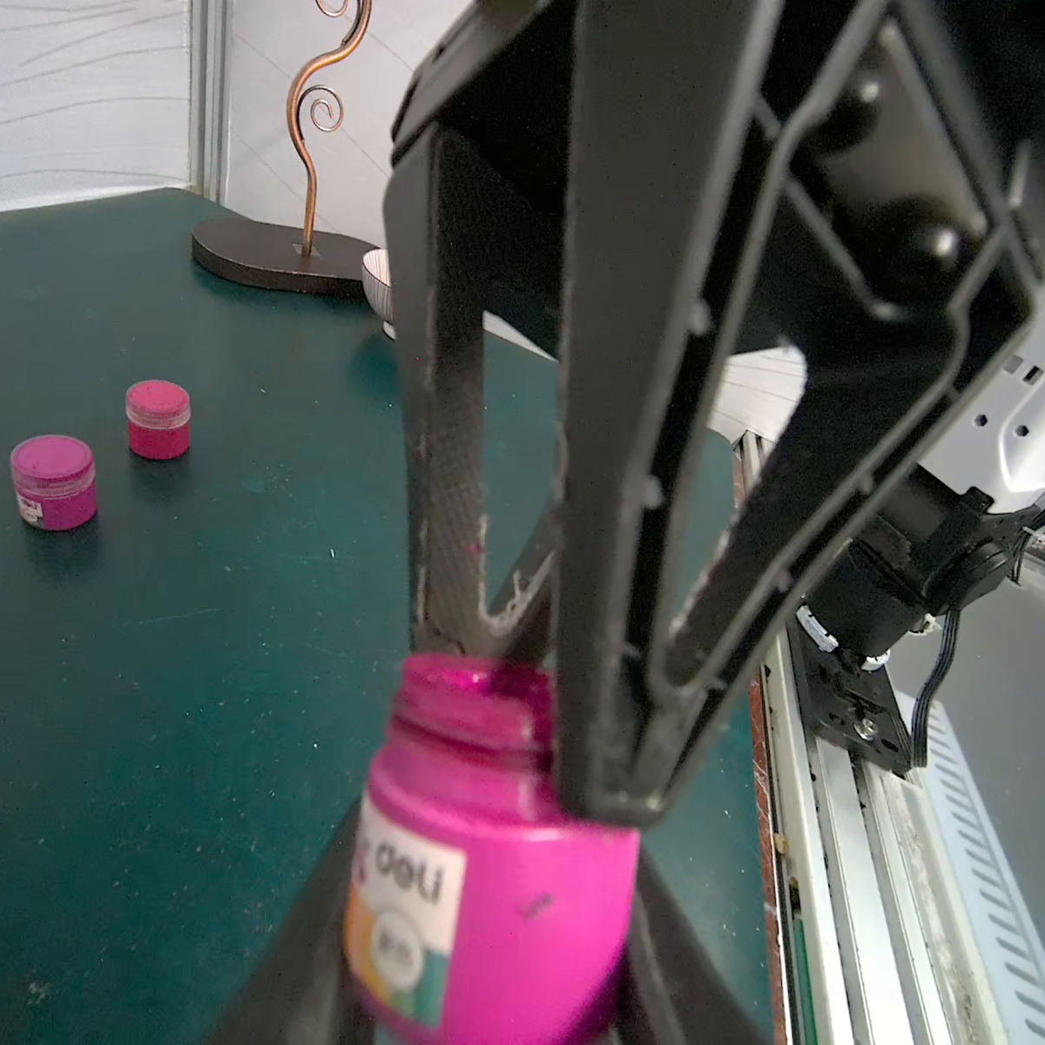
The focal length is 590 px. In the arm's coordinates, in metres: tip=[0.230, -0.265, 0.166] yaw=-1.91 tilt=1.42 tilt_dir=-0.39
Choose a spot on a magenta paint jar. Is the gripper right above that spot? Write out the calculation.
Magenta paint jar: at (505, 895)
Spot straight below the gripper: (492, 836)
Offset right in the picture ≈ -0.008 m (measured in the arm's xy plane; from this camera angle, the point appears right of the landing spot)
Offset up in the picture ≈ -0.021 m
Picture right, in the arm's axes = (cos(yaw), sin(yaw)) = (cos(-1.91), sin(-1.91)) = (-0.333, -0.943)
Picture up, in the arm's axes = (-sin(yaw), cos(yaw)) = (0.943, -0.333)
Move = offset right × picture right + offset up × picture up = -0.008 × (-0.333, -0.943) + (-0.021) × (0.943, -0.333) = (-0.017, 0.015) m
New position = tip + move = (0.230, -0.265) + (-0.017, 0.015) = (0.213, -0.250) m
Distance to move = √((-0.017)² + 0.015²) = 0.023 m
Lined up (within 0.02 m)? 0.023 ≥ 0.02, so no
